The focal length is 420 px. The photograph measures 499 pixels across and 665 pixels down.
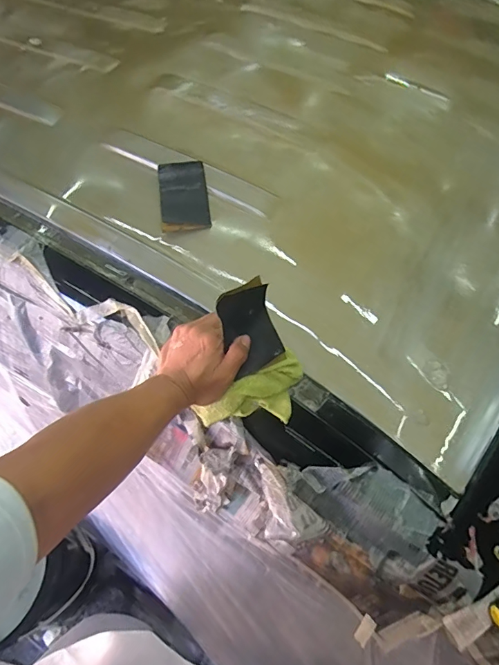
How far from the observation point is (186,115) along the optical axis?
2.305 ft

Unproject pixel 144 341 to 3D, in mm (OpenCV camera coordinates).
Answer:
(-137, 11, 555)

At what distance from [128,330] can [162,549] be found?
50.6 cm

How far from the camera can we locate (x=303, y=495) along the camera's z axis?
0.541 meters

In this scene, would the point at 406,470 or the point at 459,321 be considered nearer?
the point at 406,470

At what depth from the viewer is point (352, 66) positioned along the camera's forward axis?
2.650ft

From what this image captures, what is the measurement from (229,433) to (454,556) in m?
0.309

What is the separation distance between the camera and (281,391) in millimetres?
510

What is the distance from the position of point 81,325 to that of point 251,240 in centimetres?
26.5

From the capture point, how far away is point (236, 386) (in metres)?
0.495

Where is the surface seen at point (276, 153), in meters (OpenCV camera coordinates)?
(0.042, -0.283, 0.670)

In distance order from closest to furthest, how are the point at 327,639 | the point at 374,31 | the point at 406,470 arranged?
the point at 406,470, the point at 327,639, the point at 374,31

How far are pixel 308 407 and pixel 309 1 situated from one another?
85.9cm

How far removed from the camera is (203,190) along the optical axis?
63.8 cm

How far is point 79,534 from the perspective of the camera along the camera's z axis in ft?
3.683

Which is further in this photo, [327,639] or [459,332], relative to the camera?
[327,639]

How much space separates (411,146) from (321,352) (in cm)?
43.2

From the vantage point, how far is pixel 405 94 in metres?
0.788

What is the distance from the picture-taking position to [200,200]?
631mm

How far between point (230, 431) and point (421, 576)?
294 millimetres

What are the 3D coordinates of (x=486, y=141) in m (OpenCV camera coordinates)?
(0.431, -0.347, 0.769)

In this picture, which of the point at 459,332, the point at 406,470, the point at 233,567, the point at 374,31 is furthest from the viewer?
the point at 374,31
